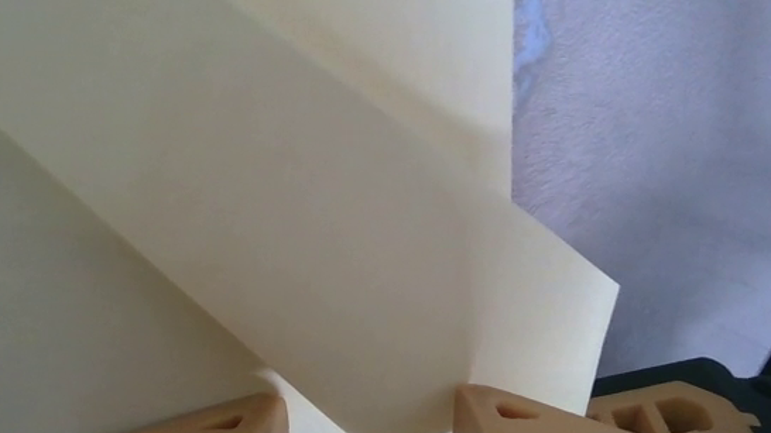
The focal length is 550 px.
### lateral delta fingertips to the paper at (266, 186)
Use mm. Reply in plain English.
The sideways correction needed to align the end effector with the paper at (266, 186) is 12 millimeters to the left.

